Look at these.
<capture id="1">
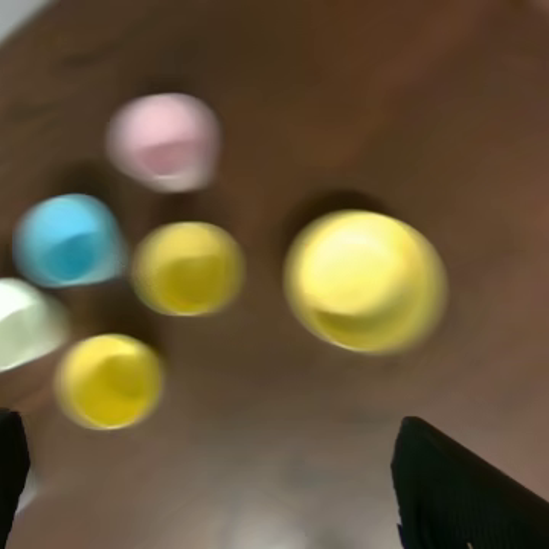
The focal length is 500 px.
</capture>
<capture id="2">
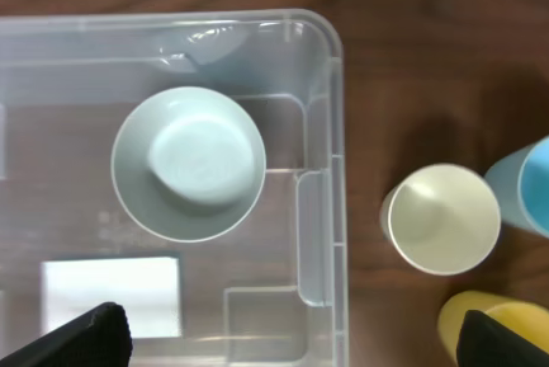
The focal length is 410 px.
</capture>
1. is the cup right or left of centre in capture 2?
right
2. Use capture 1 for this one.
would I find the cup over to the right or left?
left
